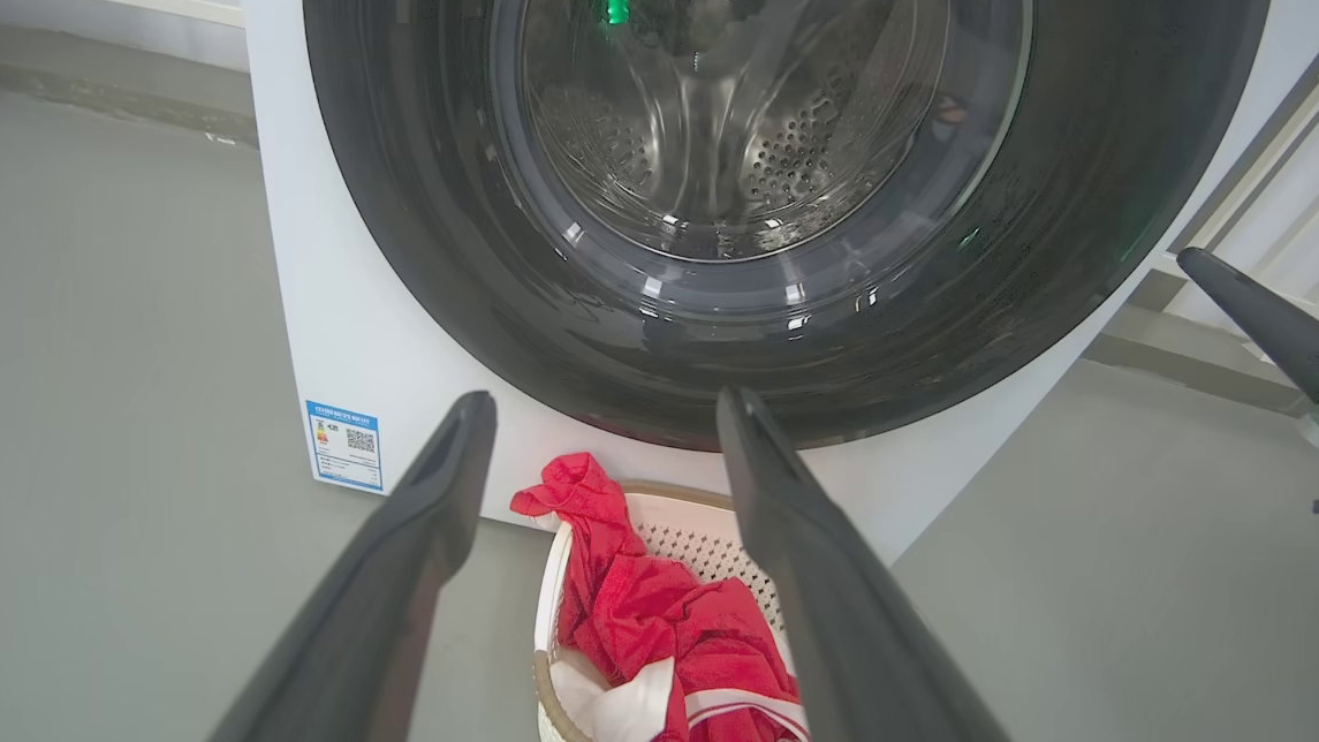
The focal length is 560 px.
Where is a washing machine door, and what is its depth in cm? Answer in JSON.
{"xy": [1079, 199], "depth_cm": 30.5}
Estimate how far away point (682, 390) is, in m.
0.423
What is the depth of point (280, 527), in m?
0.574
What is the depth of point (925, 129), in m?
0.343
